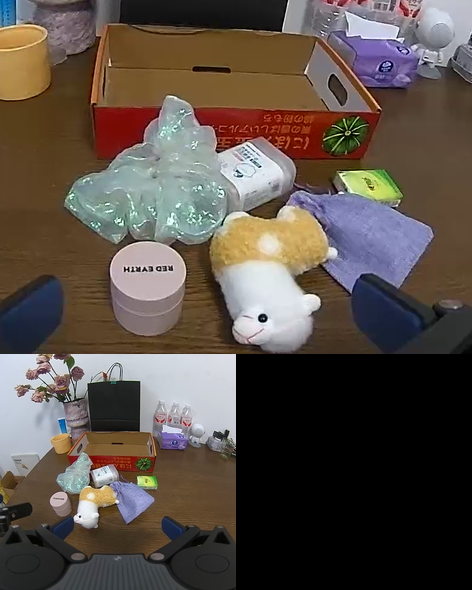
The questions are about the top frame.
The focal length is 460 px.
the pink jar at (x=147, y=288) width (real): 53 millimetres
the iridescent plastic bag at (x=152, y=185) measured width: 131 millimetres
